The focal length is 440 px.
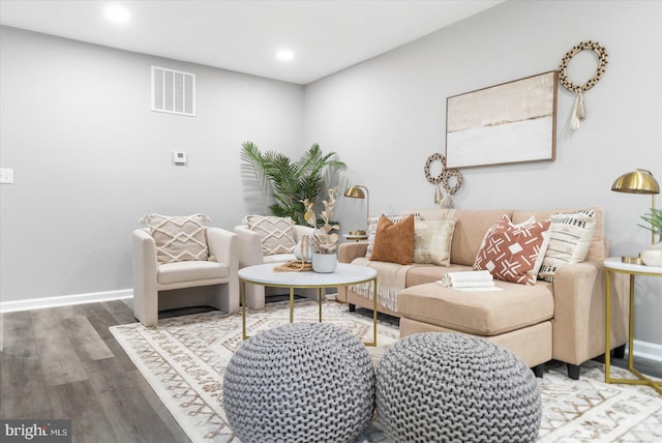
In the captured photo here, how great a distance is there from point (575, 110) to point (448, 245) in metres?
1.26

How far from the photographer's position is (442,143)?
13.1 feet

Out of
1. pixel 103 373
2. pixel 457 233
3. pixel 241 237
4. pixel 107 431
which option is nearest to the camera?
pixel 107 431

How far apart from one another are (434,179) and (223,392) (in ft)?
9.53

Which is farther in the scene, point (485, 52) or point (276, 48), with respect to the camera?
point (276, 48)

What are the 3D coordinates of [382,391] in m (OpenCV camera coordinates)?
(0.19, 0.62, 1.61)

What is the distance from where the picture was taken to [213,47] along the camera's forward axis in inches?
175

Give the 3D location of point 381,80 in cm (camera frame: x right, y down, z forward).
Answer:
(52, -147, 461)

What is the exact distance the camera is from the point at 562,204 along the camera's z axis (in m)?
3.12

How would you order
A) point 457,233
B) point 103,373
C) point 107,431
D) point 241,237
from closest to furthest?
point 107,431
point 103,373
point 457,233
point 241,237

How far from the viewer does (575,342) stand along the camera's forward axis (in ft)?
7.66

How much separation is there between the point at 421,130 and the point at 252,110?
7.20 ft

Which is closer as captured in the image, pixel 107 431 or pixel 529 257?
pixel 107 431

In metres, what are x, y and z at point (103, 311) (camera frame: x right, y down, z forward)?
(-2.02, 0.79, 3.94)

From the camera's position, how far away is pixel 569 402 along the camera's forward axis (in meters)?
2.08

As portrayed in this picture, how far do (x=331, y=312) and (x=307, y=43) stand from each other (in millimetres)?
2579

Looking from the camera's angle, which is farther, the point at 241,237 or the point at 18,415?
the point at 241,237

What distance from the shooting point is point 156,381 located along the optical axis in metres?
2.33

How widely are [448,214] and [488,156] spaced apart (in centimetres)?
57

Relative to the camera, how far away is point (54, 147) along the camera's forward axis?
163 inches

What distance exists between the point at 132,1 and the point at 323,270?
2.61 meters

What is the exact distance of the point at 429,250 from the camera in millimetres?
3383

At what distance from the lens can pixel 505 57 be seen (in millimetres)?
3463
